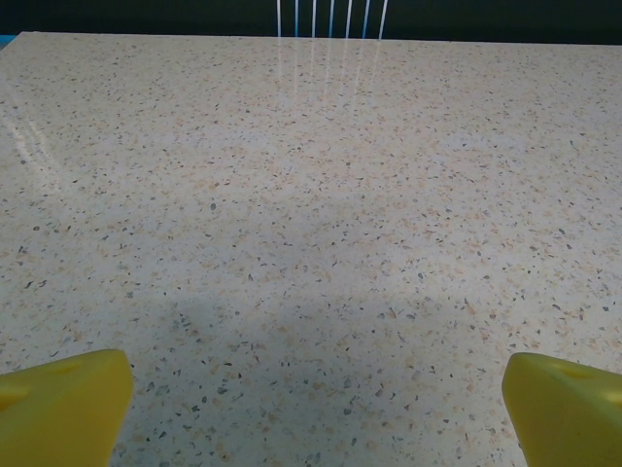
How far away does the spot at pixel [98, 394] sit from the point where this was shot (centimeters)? 8.1 centimeters
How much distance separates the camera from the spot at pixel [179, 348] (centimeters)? 17.2 centimeters
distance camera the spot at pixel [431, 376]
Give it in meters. 0.168 meters
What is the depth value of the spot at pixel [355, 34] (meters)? 0.416 meters
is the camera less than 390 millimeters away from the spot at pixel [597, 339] Yes
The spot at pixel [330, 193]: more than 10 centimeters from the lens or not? Yes
